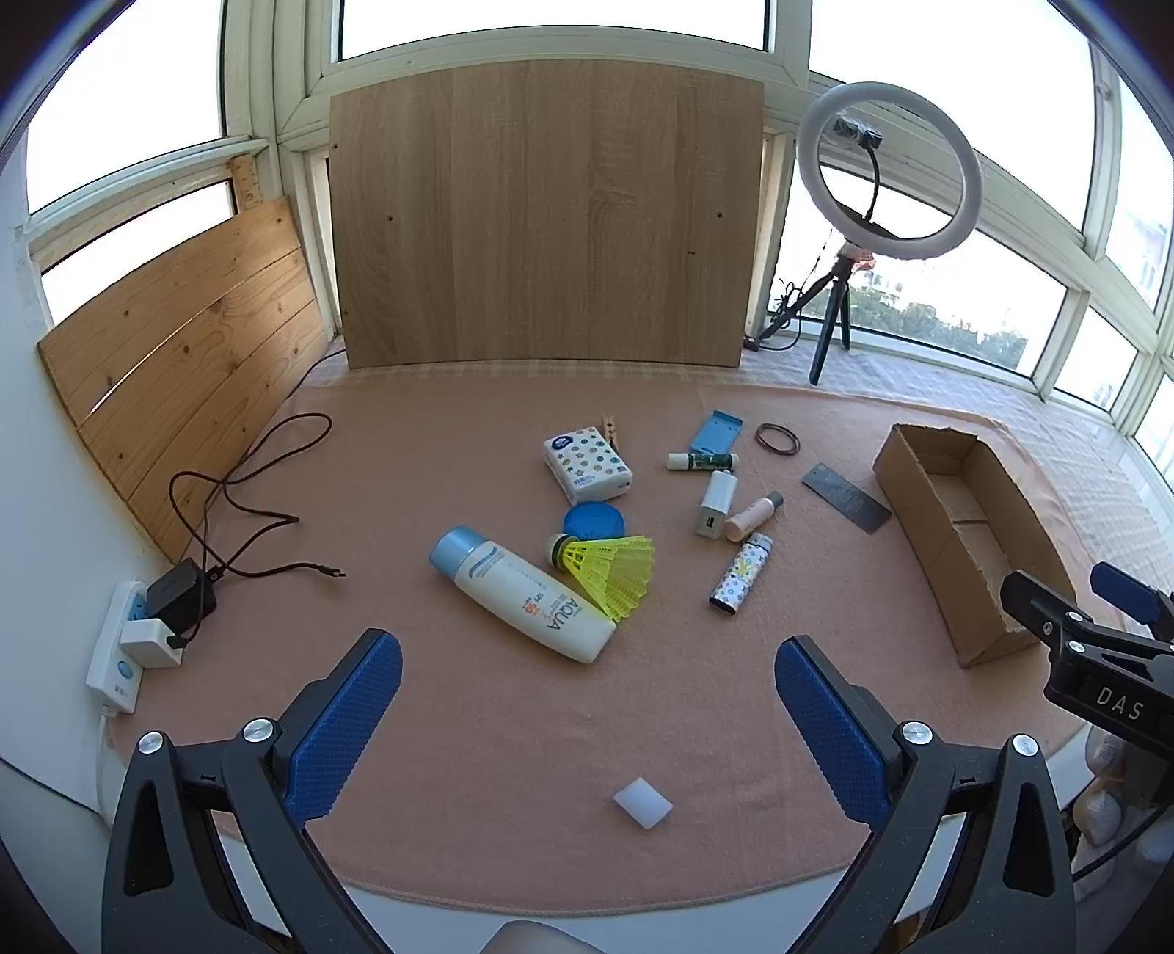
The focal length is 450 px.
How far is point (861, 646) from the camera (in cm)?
30.2
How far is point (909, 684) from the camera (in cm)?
27.3
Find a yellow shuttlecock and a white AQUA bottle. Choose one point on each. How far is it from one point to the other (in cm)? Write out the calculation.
Yellow shuttlecock: at (610, 571), depth ≈ 30.5 cm
White AQUA bottle: at (525, 593), depth ≈ 30.6 cm
Offset across the image ≈ 6.0 cm
Depth offset = 30.6 - 30.5 = 0.1 cm
Straight-line distance = √(offset across the image² + depth offset²) = √(6.0² + 0.1²) = 6.0 cm
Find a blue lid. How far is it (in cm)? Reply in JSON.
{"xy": [593, 522], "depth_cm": 36.9}
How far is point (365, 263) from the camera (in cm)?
48.9
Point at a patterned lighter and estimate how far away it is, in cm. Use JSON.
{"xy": [742, 573], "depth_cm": 34.0}
